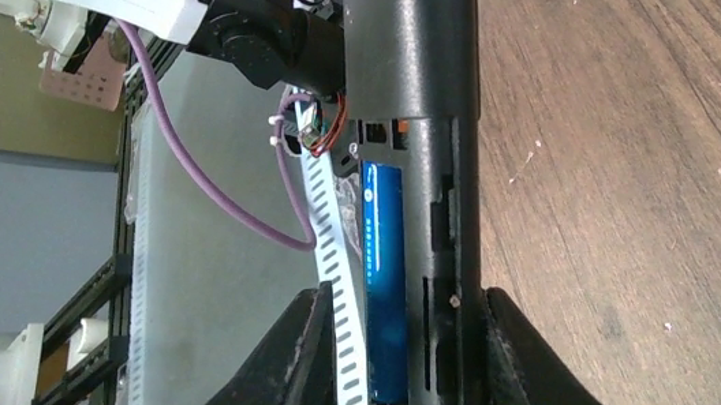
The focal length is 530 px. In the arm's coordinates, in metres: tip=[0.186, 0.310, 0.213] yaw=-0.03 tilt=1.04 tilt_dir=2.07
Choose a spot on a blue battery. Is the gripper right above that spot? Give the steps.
Blue battery: at (383, 182)
Spot straight below the gripper: (426, 320)
Offset right in the image ≈ 0.007 m (measured in the arm's xy plane; from this camera angle, the point appears left of the landing spot)
Offset up in the image ≈ 0.020 m
Image right, in the arm's axes = (cos(yaw), sin(yaw)) = (cos(-0.03), sin(-0.03)) = (1.000, -0.030)
Image up, in the arm's axes = (-sin(yaw), cos(yaw)) = (0.030, 1.000)
Move = offset right × image right + offset up × image up = 0.007 × (1.000, -0.030) + 0.020 × (0.030, 1.000) = (0.008, 0.020) m
New position = tip + move = (0.186, 0.310) + (0.008, 0.020) = (0.194, 0.330) m
Length of the move = √(0.008² + 0.020²) = 0.022 m
Lined up (within 0.02 m)? 0.022 ≥ 0.02, so no
